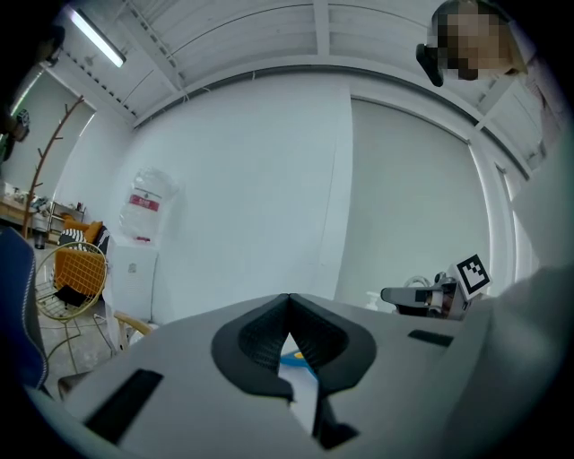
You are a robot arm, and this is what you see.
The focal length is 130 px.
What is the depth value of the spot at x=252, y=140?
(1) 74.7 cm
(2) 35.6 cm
(1)
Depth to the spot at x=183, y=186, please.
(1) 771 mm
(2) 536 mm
(1)
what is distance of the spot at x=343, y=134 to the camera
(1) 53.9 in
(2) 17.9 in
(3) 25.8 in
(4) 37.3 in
(3)
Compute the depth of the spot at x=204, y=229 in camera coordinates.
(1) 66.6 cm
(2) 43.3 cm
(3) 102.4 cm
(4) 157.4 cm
(1)
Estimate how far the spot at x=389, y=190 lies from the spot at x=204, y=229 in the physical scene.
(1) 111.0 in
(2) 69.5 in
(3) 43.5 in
(3)
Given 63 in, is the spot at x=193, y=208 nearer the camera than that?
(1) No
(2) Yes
(2)
